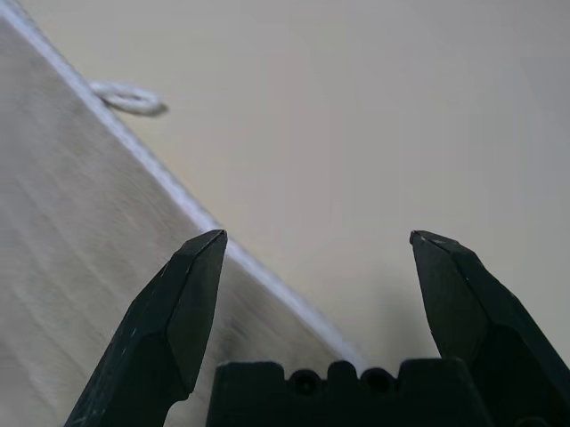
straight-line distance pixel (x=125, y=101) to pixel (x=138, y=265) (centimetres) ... 11.0
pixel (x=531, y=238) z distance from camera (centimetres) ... 23.8
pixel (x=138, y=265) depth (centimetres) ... 16.9
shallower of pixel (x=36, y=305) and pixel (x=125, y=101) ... pixel (x=36, y=305)
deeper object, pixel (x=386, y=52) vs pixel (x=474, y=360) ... pixel (x=386, y=52)
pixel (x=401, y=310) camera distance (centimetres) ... 19.1
